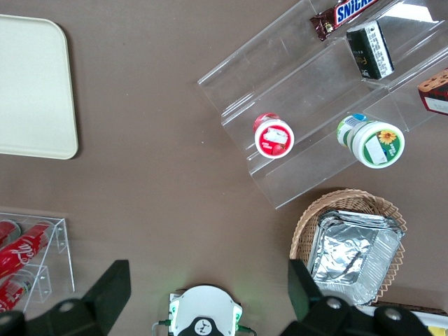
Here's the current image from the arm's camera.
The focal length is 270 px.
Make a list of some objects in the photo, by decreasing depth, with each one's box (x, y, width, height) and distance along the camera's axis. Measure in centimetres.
- clear acrylic display stand: [0, 213, 75, 105]; 68.7 cm
- red soda bottle: [0, 220, 21, 28]; 61.0 cm
- silver foil package: [308, 211, 96, 94]; 57.4 cm
- wicker basket: [290, 189, 117, 113]; 57.1 cm
- white tray: [0, 15, 78, 144]; 54.9 cm
- red soda bottle: [0, 221, 54, 57]; 51.8 cm
- clear acrylic display stand: [198, 0, 250, 208]; 50.6 cm
- brown candy bar: [310, 0, 69, 41]; 44.0 cm
- black box: [346, 21, 48, 59]; 35.7 cm
- white green lid container: [337, 114, 68, 55]; 31.2 cm

